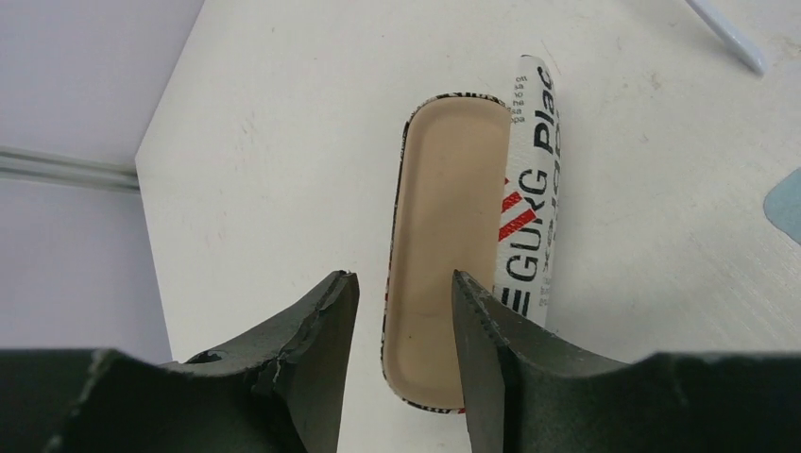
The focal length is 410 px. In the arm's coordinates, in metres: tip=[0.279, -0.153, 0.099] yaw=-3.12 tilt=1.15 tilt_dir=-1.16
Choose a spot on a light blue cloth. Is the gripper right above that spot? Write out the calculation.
Light blue cloth: pixel (782, 200)
Going straight down, the gripper lands at: (419, 288)
Error right in the picture ≈ 0.107 m
Error up in the picture ≈ 0.031 m
Picture right, in the arm's axes = (cos(yaw), sin(yaw)) = (cos(-3.12), sin(-3.12)) = (-1.000, -0.022)
Picture up, in the arm's axes = (-sin(yaw), cos(yaw)) = (0.022, -1.000)
Move = error right × picture right + error up × picture up = 0.107 × (-1.000, -0.022) + 0.031 × (0.022, -1.000) = (-0.106, -0.033) m
Goal = tip + move = (0.279, -0.153) + (-0.106, -0.033) = (0.173, -0.186) m
Distance to move = √((-0.106)² + (-0.033)²) = 0.111 m
Lined up (within 0.02 m)? 0.111 ≥ 0.02, so no
